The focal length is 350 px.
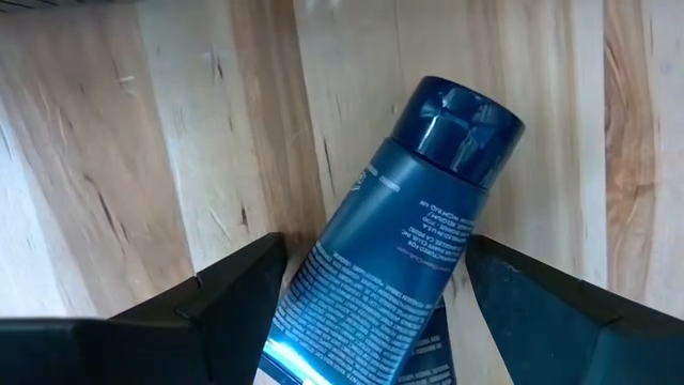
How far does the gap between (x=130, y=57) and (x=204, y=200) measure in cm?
4.4

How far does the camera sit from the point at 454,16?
0.314 feet

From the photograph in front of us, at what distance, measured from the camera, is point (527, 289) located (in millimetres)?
76

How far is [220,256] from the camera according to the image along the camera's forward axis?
0.104 metres

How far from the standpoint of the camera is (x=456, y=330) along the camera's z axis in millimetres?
111

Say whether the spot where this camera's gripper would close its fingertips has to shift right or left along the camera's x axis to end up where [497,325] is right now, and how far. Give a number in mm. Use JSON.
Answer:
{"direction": "right", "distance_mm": 29}

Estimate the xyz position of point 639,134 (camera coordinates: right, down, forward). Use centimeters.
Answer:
(8.9, -1.9, 10.3)

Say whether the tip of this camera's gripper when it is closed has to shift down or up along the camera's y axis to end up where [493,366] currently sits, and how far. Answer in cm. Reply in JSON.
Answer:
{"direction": "down", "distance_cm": 3.7}

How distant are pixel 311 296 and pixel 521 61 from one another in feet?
0.288

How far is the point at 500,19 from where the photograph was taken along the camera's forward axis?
3.78 inches

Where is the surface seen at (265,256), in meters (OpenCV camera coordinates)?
(-0.020, 0.016, 0.090)

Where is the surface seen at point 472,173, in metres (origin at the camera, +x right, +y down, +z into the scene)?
(0.031, -0.005, 0.083)

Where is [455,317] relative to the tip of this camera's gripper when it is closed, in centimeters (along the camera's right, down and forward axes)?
(2.6, 2.0, 0.1)

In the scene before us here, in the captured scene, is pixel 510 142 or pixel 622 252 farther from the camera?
pixel 622 252

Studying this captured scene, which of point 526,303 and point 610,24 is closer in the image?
point 526,303

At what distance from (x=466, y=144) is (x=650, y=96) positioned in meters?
0.067

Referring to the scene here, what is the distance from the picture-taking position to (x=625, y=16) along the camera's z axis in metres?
0.097

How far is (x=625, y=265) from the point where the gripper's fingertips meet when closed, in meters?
0.080

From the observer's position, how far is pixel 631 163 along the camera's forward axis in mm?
104

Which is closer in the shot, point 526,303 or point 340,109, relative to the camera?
point 526,303

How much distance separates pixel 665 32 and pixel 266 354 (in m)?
0.144

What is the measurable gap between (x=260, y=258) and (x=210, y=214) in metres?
0.025

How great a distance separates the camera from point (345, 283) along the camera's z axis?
87 millimetres

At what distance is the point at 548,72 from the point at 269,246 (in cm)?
9.4

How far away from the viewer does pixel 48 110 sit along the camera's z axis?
9.6 centimetres
